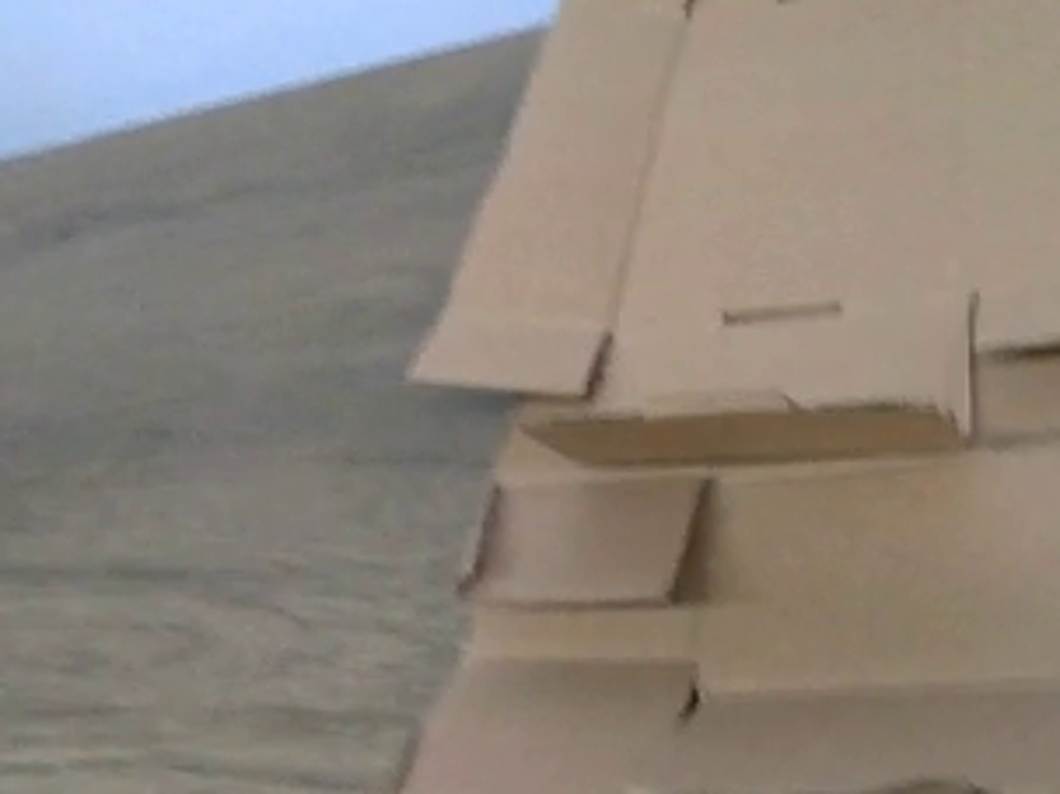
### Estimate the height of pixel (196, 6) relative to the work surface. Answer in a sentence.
It's 3.7 centimetres up.

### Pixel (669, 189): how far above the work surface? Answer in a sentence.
Its height is 1.6 centimetres.

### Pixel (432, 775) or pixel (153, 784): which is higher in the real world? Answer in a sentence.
Pixel (432, 775) is higher.

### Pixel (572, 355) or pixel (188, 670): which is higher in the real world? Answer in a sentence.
It's pixel (572, 355).

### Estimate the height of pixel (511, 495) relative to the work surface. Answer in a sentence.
Its height is 1.6 centimetres.

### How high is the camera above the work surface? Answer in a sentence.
It's 23.5 centimetres up.

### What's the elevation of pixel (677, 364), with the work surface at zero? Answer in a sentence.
It's 1.5 centimetres up.

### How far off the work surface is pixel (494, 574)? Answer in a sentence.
It's 1.8 centimetres up.

